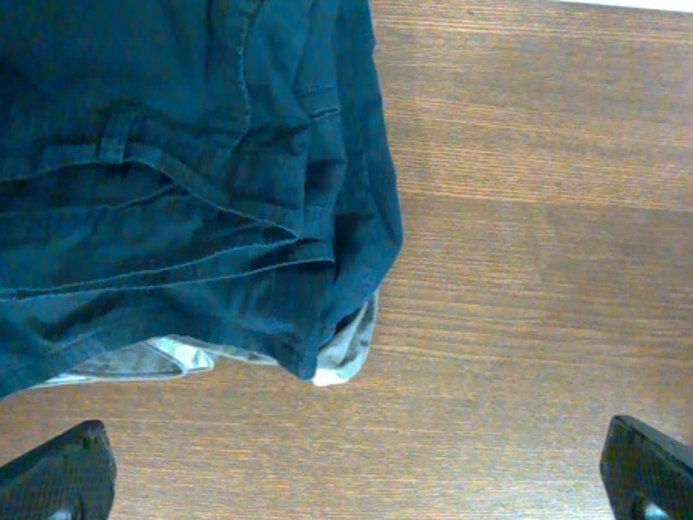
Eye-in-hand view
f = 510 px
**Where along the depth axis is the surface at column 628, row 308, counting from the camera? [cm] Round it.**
32

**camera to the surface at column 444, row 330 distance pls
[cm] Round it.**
32

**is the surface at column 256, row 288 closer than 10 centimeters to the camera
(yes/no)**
no

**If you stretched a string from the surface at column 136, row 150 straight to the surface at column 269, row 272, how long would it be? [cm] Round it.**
9

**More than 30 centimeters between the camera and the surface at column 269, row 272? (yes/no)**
no

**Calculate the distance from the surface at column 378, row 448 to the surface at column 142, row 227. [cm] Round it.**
19

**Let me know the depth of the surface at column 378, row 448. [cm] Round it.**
31

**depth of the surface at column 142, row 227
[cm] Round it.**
25

